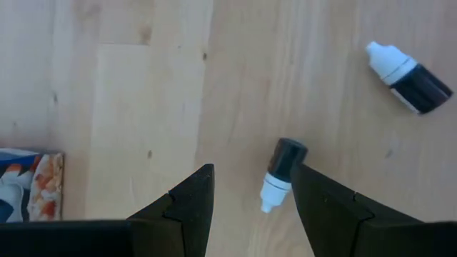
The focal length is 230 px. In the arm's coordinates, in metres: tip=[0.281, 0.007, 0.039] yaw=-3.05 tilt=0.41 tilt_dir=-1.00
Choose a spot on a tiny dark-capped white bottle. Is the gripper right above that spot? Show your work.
Tiny dark-capped white bottle: at (280, 173)
Going straight down, the gripper lands at: (259, 159)
Offset right in the picture: about 0.013 m
Offset up in the picture: about -0.006 m
Picture right, in the arm's axes = (cos(yaw), sin(yaw)) = (cos(-3.05), sin(-3.05)) = (-0.996, -0.091)
Picture up, in the arm's axes = (-sin(yaw), cos(yaw)) = (0.091, -0.996)
Move = offset right * picture right + offset up * picture up = 0.013 * (-0.996, -0.091) + (-0.006) * (0.091, -0.996) = (-0.013, 0.005) m
New position = tip + move = (0.281, 0.007) + (-0.013, 0.005) = (0.268, 0.012) m
Distance to move = sqrt((-0.013)^2 + 0.005^2) = 0.014 m
Lined up (within 0.02 m)? 0.014 < 0.02, so yes
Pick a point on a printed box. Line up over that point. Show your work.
Printed box: at (28, 183)
Going straight down, the gripper lands at: (259, 159)
Offset right in the picture: about -0.167 m
Offset up in the picture: about -0.019 m
Picture right, in the arm's axes = (cos(yaw), sin(yaw)) = (cos(-3.05), sin(-3.05)) = (-0.996, -0.091)
Picture up, in the arm's axes = (-sin(yaw), cos(yaw)) = (0.091, -0.996)
Move = offset right * picture right + offset up * picture up = -0.167 * (-0.996, -0.091) + (-0.019) * (0.091, -0.996) = (0.165, 0.034) m
New position = tip + move = (0.281, 0.007) + (0.165, 0.034) = (0.446, 0.041) m
Distance to move = sqrt(0.165^2 + 0.034^2) = 0.168 m
Lined up before moving (within 0.02 m)? 0.168 >= 0.02, so no
